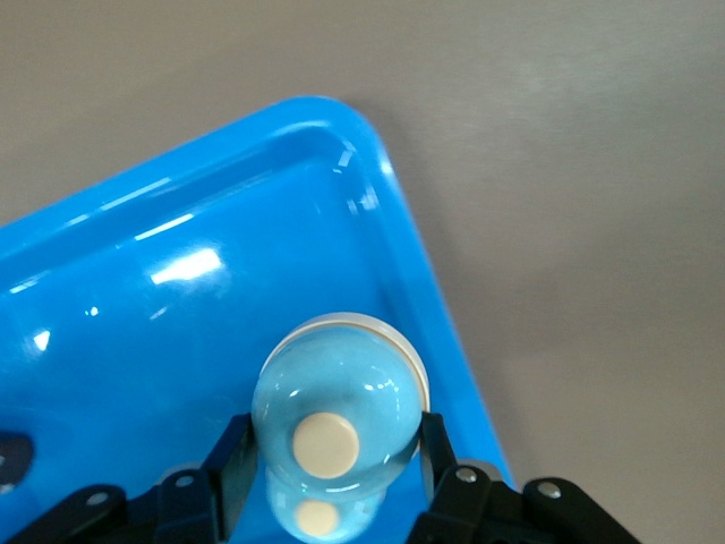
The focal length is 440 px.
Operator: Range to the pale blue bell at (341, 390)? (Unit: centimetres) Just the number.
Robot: 13.2
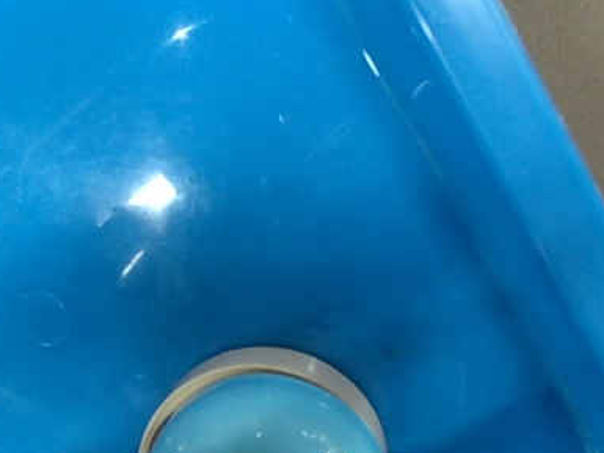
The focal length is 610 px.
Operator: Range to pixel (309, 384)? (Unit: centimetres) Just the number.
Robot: 13.7
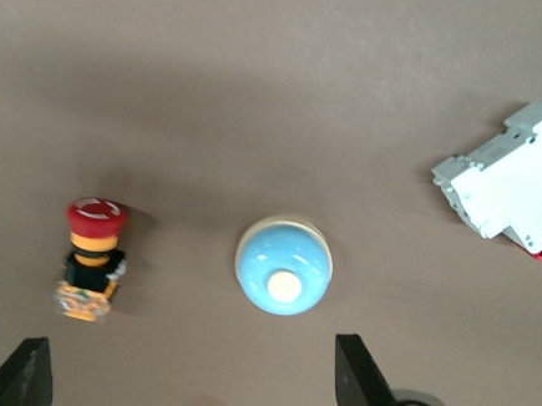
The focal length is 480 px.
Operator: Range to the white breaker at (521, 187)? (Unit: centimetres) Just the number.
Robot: 28.8
